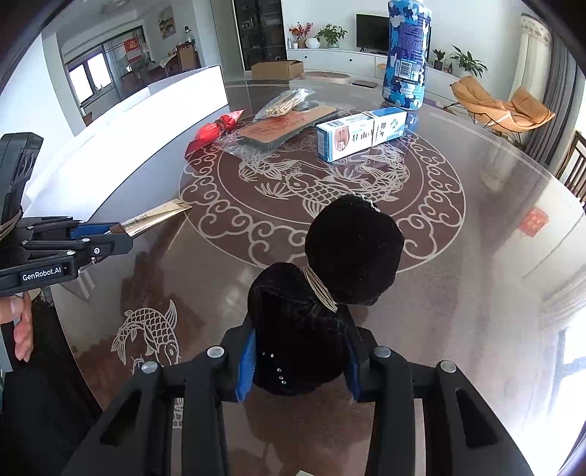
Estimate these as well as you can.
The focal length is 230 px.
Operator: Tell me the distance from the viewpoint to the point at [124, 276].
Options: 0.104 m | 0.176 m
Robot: 0.176 m
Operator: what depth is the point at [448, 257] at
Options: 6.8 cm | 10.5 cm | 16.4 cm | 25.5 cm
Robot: 16.4 cm
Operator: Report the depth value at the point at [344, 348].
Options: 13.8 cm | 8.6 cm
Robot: 8.6 cm
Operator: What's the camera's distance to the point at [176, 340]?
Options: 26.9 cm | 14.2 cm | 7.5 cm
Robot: 14.2 cm
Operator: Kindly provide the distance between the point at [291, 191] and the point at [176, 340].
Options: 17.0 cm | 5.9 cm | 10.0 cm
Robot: 17.0 cm
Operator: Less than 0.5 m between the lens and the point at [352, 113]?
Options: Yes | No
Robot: Yes
